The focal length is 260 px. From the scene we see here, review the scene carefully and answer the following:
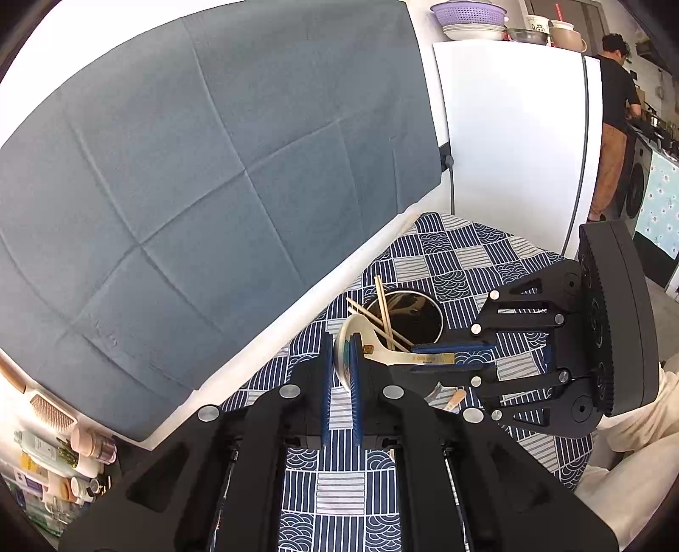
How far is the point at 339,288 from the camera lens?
0.58 meters

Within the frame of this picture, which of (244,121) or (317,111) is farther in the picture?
(317,111)

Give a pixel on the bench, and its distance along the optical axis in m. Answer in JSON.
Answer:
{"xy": [446, 255], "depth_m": 0.565}

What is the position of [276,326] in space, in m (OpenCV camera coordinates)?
(-0.134, 0.107, 0.544)

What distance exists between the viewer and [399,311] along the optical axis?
0.32 metres

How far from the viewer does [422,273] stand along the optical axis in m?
0.55

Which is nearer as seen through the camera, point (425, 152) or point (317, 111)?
point (317, 111)

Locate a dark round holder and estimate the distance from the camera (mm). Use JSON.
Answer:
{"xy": [408, 314], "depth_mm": 317}

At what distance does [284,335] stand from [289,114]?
0.43 metres

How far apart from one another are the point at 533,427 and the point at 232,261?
1.503 ft

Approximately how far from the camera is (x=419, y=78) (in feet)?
1.77

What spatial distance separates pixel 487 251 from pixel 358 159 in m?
0.36

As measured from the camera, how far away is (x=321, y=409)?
0.07 meters

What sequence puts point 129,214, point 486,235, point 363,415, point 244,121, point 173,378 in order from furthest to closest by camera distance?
1. point 486,235
2. point 173,378
3. point 244,121
4. point 129,214
5. point 363,415

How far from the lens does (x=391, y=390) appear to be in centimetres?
7.9

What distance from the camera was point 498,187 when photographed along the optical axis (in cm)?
71.0

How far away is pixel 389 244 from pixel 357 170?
0.659 ft

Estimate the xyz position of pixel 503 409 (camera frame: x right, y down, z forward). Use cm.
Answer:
(10.3, 8.3, 12.3)

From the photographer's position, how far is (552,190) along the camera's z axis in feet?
1.82

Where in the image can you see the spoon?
(382,353)
